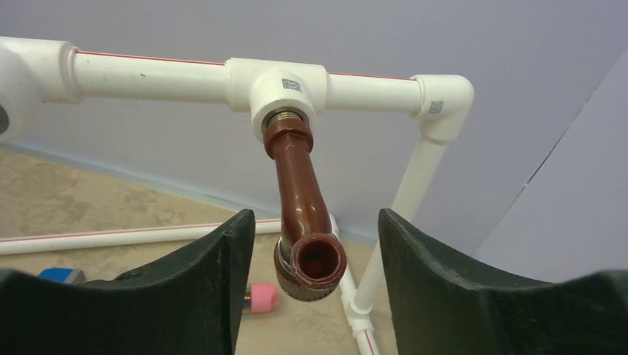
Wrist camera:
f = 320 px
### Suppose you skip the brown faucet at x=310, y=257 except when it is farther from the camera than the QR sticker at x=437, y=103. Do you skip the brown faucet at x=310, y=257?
Yes.

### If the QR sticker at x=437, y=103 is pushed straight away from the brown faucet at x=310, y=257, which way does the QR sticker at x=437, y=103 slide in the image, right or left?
Right.

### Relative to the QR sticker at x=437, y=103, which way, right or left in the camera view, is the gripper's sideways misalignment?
Left.

